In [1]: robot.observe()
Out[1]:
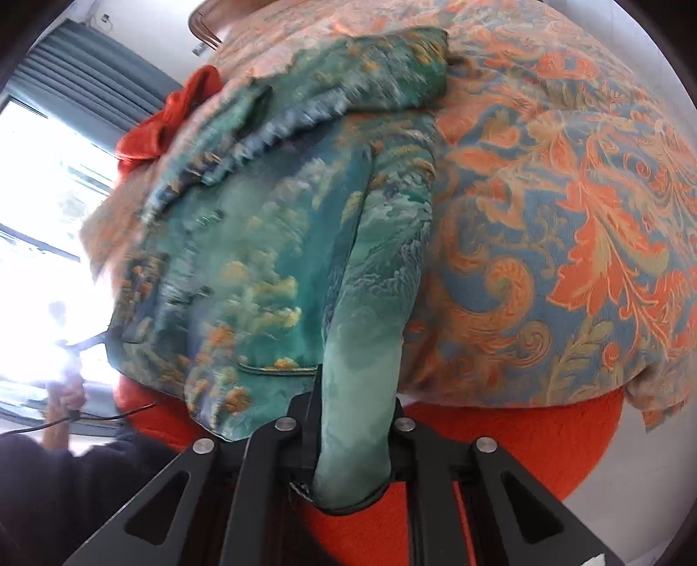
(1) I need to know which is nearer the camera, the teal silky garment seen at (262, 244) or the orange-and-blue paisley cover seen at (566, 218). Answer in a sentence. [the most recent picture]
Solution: The orange-and-blue paisley cover is closer to the camera.
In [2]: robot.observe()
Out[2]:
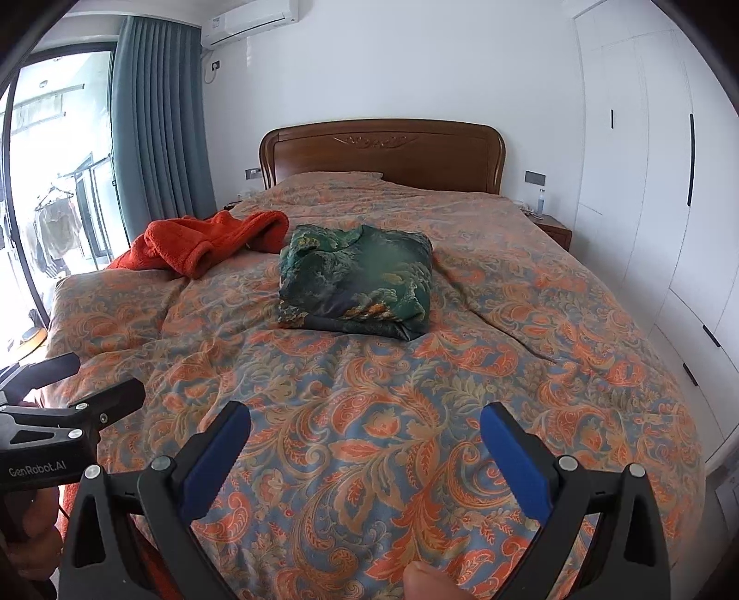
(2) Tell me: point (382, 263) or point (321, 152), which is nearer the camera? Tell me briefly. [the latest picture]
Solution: Point (382, 263).
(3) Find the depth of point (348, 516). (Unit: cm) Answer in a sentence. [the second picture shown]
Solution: I'd say 23.2cm.
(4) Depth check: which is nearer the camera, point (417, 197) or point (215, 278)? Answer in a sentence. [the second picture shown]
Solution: The nearer one is point (215, 278).
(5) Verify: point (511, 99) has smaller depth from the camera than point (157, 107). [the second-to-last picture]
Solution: yes
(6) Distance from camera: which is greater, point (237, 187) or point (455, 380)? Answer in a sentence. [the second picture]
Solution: Point (237, 187) is the more distant one.
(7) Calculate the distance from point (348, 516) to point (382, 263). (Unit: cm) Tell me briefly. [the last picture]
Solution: Best guess: 40.0cm.
